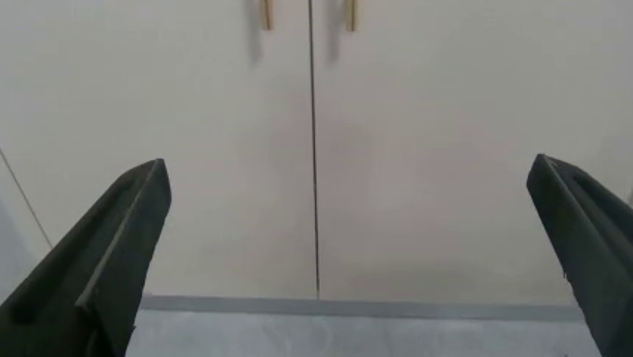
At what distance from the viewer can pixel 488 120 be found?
1.774ft

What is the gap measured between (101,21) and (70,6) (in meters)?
0.03

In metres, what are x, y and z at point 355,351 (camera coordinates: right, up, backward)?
(0.066, -0.296, -0.818)

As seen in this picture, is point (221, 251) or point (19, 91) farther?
point (221, 251)

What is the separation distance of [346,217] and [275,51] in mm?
243

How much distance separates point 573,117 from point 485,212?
0.16 m

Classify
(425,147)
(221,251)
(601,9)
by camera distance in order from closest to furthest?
(601,9) → (425,147) → (221,251)

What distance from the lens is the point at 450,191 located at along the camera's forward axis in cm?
60.9

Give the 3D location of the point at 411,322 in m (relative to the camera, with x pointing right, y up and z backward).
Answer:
(0.168, -0.254, -0.850)

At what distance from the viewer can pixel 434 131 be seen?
1.809 ft

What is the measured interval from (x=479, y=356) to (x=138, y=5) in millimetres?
721

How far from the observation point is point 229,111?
0.55 meters

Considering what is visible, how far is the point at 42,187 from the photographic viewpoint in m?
0.62

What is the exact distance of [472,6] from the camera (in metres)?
0.46

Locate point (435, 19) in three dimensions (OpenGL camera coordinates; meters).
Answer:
(0.114, 0.152, -0.471)

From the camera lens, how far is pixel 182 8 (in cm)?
47.3

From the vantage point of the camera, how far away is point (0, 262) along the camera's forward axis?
661mm

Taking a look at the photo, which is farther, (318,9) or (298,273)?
(298,273)

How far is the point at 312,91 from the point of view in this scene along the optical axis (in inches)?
20.72

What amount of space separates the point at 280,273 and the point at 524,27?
456 millimetres

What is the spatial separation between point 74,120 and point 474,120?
45.5cm

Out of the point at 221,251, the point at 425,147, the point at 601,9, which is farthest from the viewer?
the point at 221,251
